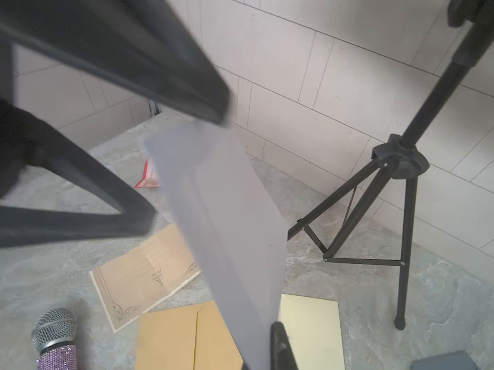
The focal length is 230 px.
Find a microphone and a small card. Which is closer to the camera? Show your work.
Microphone: at (53, 334), depth: about 32.7 cm
Small card: at (136, 280), depth: about 43.0 cm
Comparison: 32.7 < 43.0
Answer: microphone
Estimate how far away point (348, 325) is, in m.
0.44
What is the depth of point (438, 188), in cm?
48.4
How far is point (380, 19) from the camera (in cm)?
37.7
